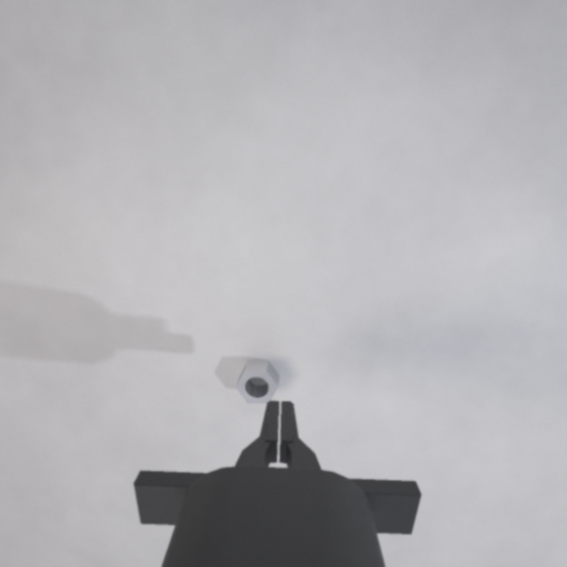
Comparing the spot at (x=104, y=306) and the spot at (x=196, y=183), the smaller distance from the camera belongs to the spot at (x=196, y=183).
Comparing the spot at (x=250, y=142) and the nut at (x=256, y=390), the smaller distance from the camera belongs to the spot at (x=250, y=142).
Comparing the spot at (x=217, y=450) and the spot at (x=25, y=203), the smaller distance from the camera belongs to the spot at (x=25, y=203).
Comparing the spot at (x=510, y=177) and the spot at (x=484, y=433), the smaller distance from the camera belongs to the spot at (x=510, y=177).
A straight line from the nut at (x=256, y=390) to the spot at (x=104, y=306) would be 121 mm long.
